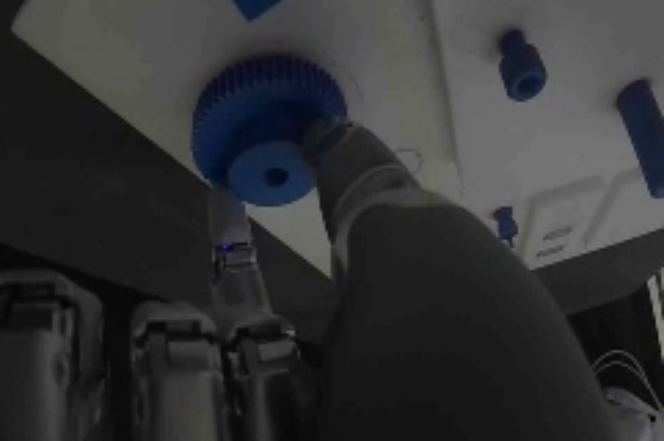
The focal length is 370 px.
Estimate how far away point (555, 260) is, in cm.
33.5
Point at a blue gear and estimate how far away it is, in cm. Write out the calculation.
Location: (249, 125)
Edge pixels: (232, 192), (293, 60)
Apparent size = √((293 - 232)² + (192 - 60)²) = 145 px
Real size ≈ 4.9 cm
Distance = focal length × real size / apparent size = 370 × 4.9 / 145 = 12.5 cm
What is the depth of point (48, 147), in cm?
13.4
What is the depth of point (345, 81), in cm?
12.8
